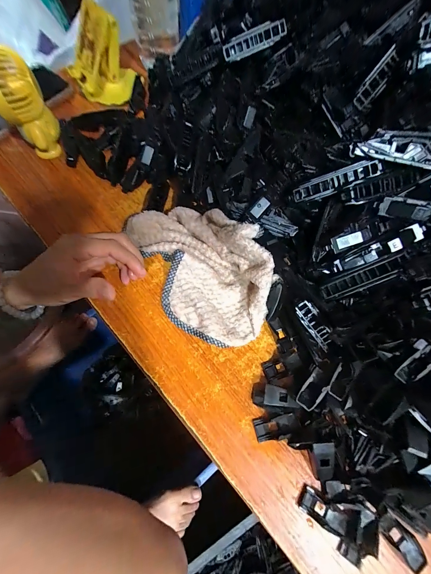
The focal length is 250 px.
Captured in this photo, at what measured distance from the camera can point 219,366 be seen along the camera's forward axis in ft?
0.836

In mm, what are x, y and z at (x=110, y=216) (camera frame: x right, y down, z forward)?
(-134, -89, 309)

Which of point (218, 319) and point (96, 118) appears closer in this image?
point (218, 319)

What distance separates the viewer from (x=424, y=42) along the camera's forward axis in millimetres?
217

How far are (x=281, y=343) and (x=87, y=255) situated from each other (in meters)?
0.213

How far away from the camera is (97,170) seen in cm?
32.4

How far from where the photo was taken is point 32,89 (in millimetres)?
268

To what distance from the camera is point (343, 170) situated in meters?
0.237

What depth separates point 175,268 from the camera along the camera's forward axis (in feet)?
0.874

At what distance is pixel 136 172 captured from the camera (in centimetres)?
31.2

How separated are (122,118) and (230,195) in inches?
7.27

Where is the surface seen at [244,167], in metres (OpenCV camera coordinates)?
(0.033, -0.137, 0.286)

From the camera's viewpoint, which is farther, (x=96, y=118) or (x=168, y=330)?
(x=96, y=118)

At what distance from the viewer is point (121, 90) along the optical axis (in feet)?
1.249

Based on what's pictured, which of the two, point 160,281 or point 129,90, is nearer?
point 160,281

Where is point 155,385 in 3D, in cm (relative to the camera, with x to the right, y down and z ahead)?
(-6.0, 9.7, 24.3)

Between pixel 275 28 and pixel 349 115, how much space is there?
153 mm

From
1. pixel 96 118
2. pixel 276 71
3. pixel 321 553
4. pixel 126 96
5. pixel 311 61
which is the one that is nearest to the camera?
pixel 321 553

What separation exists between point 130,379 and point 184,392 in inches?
21.85

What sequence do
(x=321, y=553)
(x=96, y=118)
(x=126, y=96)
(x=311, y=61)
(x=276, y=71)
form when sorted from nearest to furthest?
(x=321, y=553) < (x=311, y=61) < (x=276, y=71) < (x=96, y=118) < (x=126, y=96)

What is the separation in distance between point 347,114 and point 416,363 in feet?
0.808

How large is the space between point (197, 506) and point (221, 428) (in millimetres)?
343

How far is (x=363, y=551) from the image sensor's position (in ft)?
0.676
